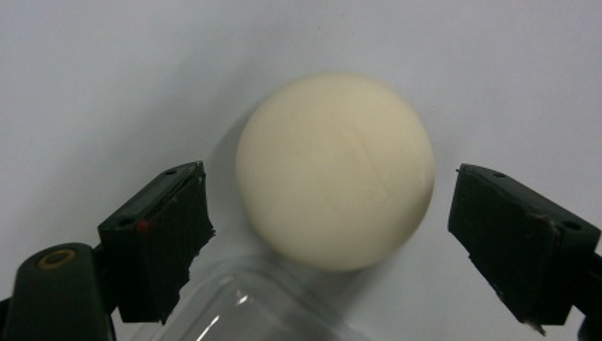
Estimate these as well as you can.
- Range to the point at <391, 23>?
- 5.4 inches
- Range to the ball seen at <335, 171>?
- 3.7 inches
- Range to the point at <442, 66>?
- 5.3 inches
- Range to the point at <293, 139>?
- 3.8 inches
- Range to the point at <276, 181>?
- 3.8 inches
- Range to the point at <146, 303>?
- 2.6 inches
